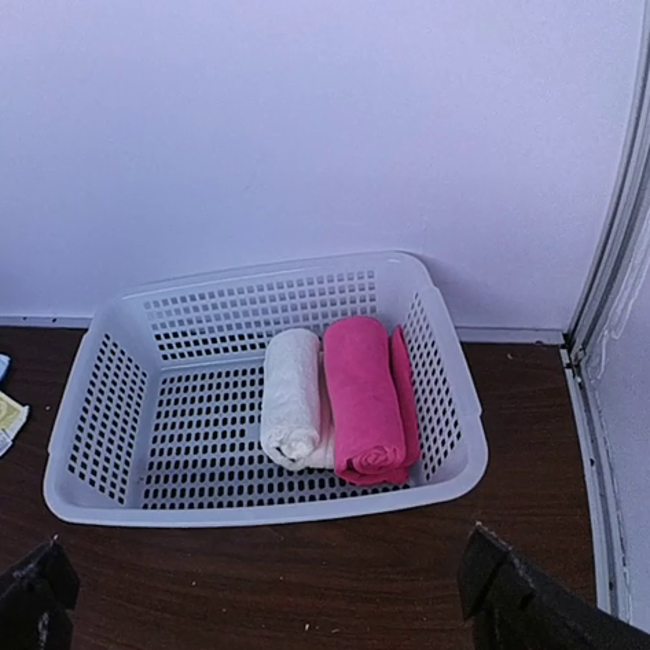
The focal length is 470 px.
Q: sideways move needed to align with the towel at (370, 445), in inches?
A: Just about 3.3 in to the right.
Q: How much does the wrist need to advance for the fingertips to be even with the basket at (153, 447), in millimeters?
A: I'd say 317 mm.
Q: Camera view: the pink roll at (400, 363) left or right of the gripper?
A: Right, no doubt.
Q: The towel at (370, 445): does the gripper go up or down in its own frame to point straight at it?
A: In the end effector's frame, the vertical direction toward the towel at (370, 445) is down.
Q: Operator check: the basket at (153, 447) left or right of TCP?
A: Left.
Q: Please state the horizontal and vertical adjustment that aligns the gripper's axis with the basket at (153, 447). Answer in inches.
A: To line the gripper up with the basket at (153, 447) in its own frame, it should move 4.6 in to the left and 8.5 in down.
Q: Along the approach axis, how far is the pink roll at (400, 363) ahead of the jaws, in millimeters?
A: The pink roll at (400, 363): 322 mm.
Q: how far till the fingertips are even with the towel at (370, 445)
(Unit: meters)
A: Estimated 0.226 m.
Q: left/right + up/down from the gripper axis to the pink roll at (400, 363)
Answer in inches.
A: Move 5.1 in to the right and 4.7 in down.
